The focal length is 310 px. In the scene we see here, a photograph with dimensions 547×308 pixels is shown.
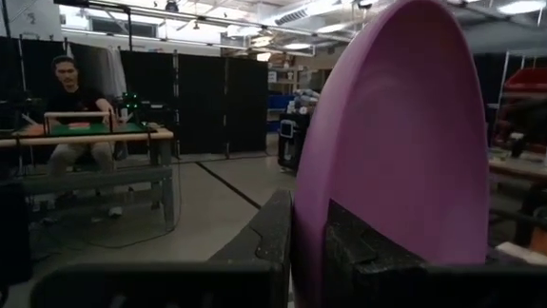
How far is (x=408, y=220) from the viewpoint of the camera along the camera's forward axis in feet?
0.56

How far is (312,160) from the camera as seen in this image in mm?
88

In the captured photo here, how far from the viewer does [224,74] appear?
17.018ft

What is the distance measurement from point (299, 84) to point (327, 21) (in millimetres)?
1236

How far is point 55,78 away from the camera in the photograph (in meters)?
2.83

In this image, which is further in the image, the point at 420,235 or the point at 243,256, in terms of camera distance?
the point at 420,235

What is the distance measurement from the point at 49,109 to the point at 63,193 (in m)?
0.74

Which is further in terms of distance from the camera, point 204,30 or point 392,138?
point 204,30

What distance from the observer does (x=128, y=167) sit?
8.625 ft

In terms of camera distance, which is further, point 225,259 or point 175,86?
point 175,86

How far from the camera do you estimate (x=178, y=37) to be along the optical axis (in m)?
5.45

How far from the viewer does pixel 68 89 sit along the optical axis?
2835 millimetres

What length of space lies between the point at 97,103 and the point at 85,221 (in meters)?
1.06

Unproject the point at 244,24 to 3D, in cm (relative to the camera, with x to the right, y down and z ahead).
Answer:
(-54.4, -238.9, 564.1)

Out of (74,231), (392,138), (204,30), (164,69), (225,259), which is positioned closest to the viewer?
(225,259)

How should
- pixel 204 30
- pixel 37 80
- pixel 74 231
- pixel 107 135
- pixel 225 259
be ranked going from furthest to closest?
1. pixel 204 30
2. pixel 37 80
3. pixel 74 231
4. pixel 107 135
5. pixel 225 259

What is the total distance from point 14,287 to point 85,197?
0.95 meters

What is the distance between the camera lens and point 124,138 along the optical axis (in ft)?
7.37

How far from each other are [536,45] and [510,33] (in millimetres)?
411

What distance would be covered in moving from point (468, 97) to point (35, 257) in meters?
2.72

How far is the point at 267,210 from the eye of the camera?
0.09 meters

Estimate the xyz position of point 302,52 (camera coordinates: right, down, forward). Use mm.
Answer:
(559, -1922, 5833)

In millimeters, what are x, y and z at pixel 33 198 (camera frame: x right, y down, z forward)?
(-1779, 329, 2267)
